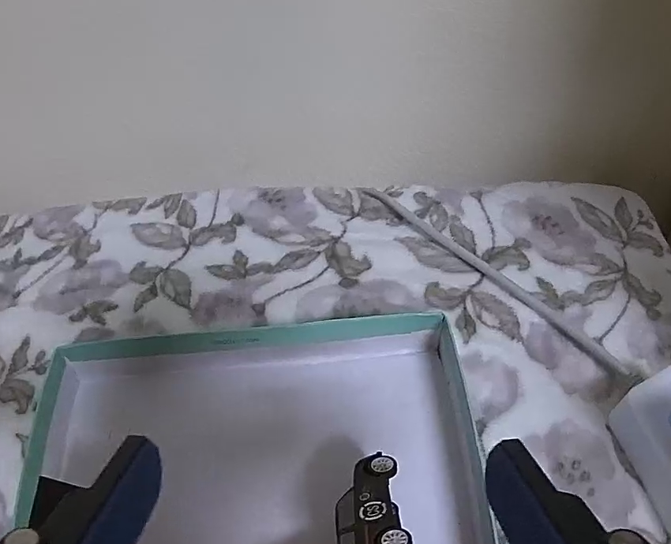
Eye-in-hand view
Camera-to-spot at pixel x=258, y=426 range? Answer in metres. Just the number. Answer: 0.242
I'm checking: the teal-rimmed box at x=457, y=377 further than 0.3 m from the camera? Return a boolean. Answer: False
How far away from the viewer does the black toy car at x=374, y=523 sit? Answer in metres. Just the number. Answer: 0.163
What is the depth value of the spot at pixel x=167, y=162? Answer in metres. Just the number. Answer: 0.388
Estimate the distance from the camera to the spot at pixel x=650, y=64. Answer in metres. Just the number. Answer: 0.308
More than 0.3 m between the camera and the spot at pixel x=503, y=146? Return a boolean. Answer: True
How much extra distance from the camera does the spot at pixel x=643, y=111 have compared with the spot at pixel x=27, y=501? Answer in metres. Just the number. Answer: 0.147
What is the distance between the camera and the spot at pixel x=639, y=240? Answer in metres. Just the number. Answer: 0.322
